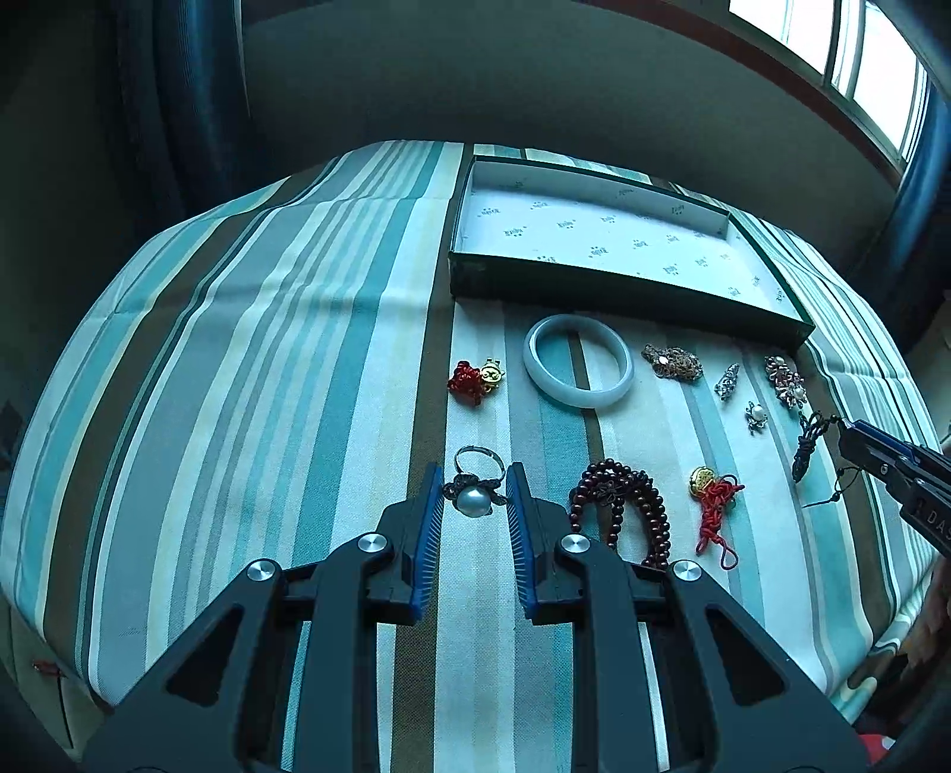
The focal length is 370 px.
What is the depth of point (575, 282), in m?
0.229
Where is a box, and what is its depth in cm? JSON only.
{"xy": [539, 234], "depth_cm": 30.6}
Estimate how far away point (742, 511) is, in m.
0.163
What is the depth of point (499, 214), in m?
0.324
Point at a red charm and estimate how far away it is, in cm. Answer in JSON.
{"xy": [467, 382], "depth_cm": 19.4}
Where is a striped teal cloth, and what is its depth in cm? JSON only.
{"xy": [249, 393], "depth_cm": 18.9}
